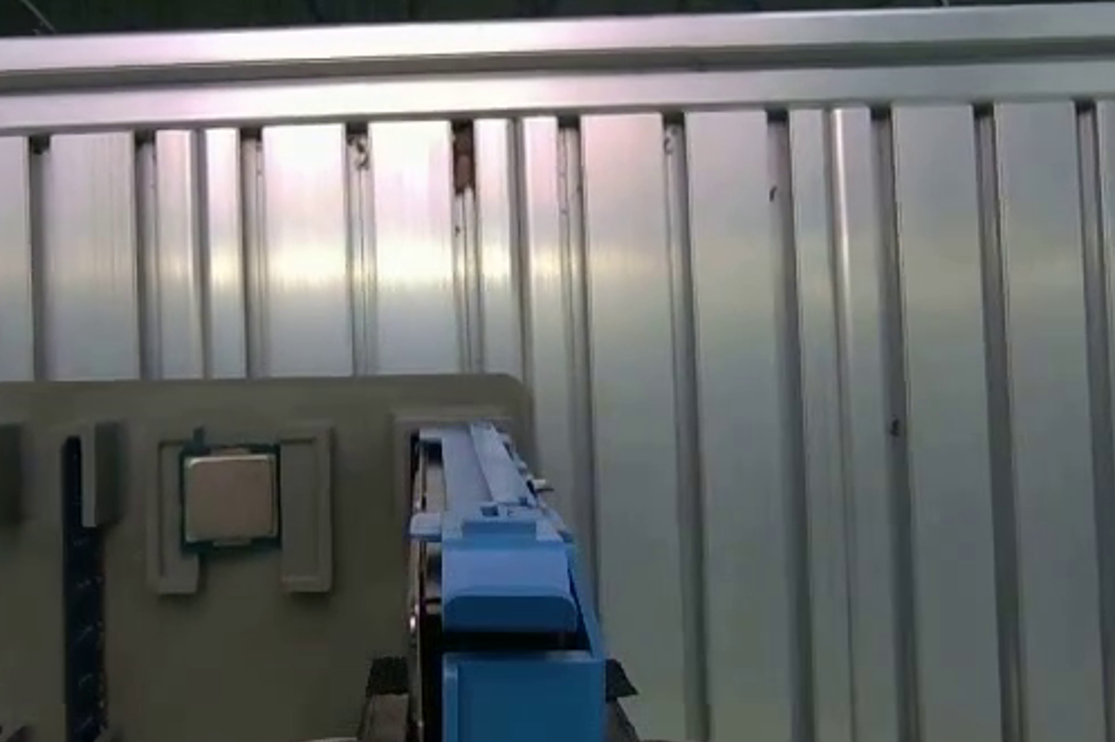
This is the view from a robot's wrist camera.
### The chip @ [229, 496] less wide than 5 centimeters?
Yes

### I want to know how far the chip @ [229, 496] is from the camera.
31.4 centimeters

